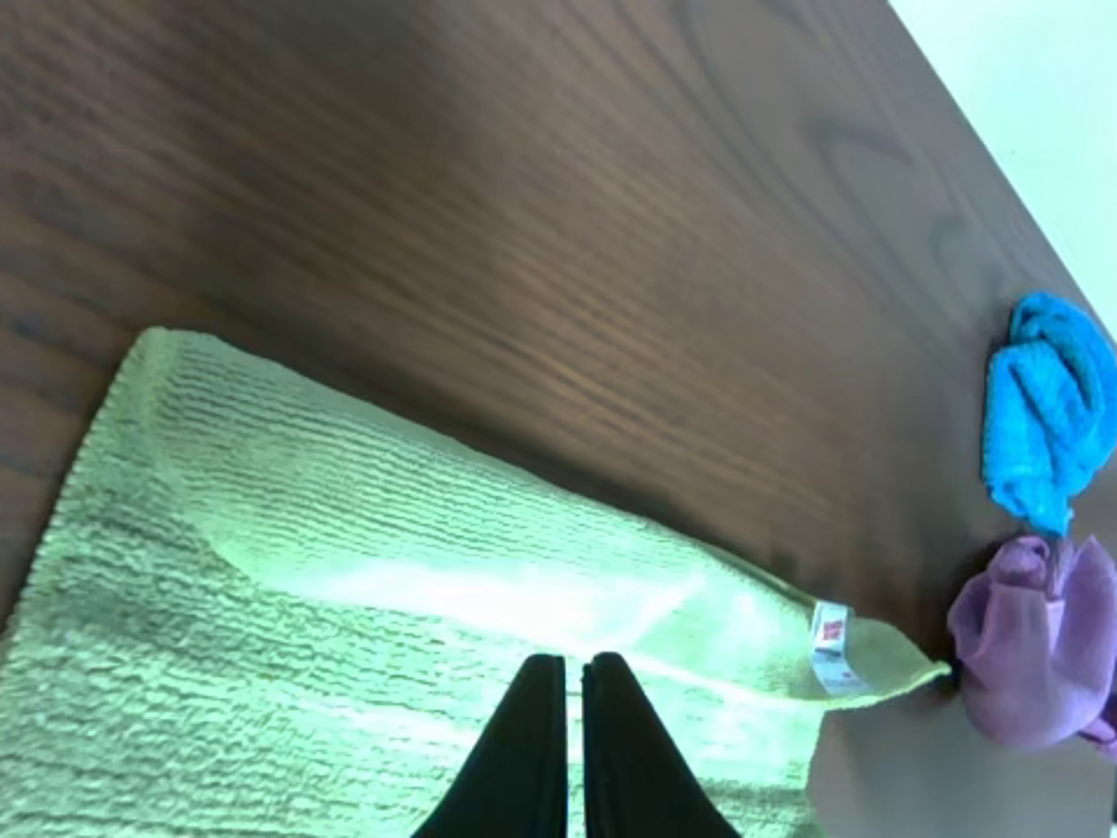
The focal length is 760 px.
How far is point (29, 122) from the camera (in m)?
0.147
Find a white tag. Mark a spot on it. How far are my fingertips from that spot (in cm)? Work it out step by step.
Where the fingertips would meet: at (554, 688), depth ≈ 9.5 cm
White tag: at (827, 627), depth ≈ 29.6 cm
Forward = object depth - fingertip depth = 29.6 - 9.5 = 20.1 cm
Right of the fingertips ≈ 10.5 cm
Down from the fingertips ≈ 4.7 cm
Distance = √(forward² + right² + down²) = √(20.1² + 10.5² + 4.7²) = 23.2 cm
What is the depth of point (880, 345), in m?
0.393
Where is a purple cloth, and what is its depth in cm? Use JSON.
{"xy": [1039, 627], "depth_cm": 38.5}
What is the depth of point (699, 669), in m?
0.259
